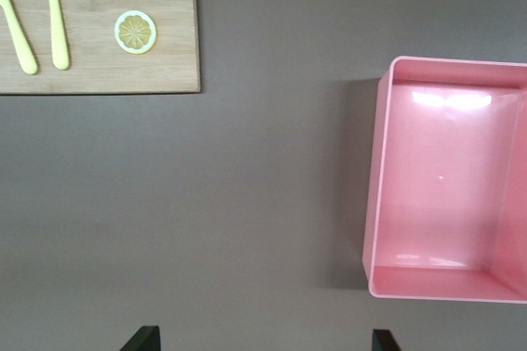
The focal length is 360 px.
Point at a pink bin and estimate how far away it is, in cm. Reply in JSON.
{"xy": [471, 134], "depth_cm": 55.7}
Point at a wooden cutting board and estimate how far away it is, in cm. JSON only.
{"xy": [101, 69], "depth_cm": 52.9}
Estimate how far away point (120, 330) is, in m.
0.62
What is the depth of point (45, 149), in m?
0.56
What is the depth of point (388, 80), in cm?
46.6
